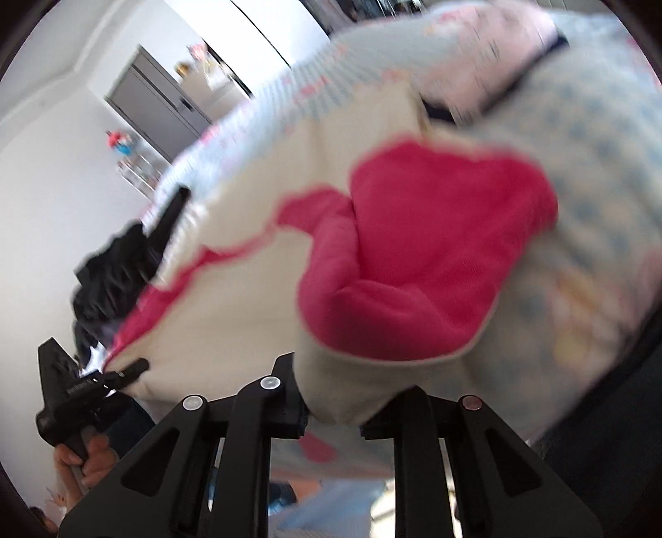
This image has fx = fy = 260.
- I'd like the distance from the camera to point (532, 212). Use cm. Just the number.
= 9.5
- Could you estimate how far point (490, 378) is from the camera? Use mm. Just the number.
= 97
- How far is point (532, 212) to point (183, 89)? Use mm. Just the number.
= 2781
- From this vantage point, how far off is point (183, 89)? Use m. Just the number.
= 1.690
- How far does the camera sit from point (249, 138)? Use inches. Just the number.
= 27.9
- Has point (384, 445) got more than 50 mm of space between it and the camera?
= Yes.
